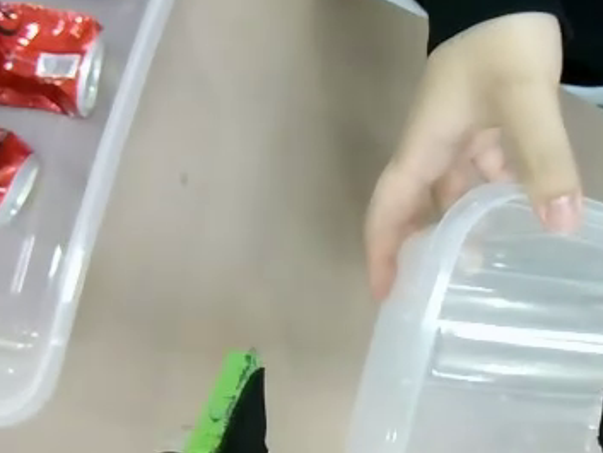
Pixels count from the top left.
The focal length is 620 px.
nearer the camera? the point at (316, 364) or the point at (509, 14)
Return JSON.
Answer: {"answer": "point at (509, 14)"}
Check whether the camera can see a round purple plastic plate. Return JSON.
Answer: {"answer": false}
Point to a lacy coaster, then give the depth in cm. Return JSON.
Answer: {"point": null, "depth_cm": null}
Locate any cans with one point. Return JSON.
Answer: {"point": [26, 57]}
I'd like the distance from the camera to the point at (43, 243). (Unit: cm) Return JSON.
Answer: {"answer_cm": 36.9}
